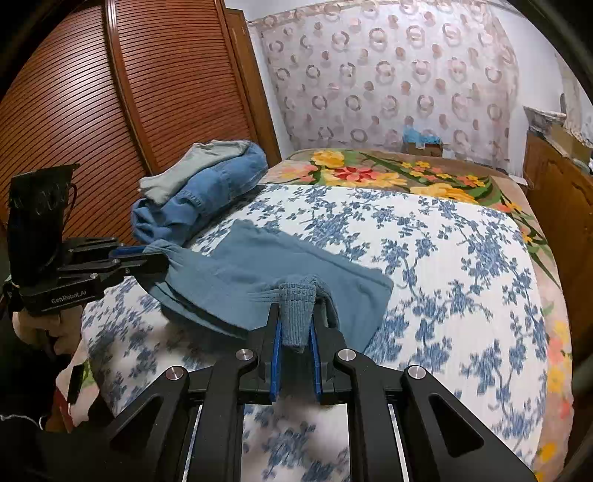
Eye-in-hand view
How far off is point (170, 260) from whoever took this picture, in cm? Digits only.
19.4
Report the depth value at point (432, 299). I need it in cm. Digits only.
23.4
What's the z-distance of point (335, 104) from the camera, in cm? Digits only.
171.5
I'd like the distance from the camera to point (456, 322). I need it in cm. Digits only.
20.3
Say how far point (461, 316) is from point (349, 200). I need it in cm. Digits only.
28.8
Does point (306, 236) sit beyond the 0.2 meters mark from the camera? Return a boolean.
True
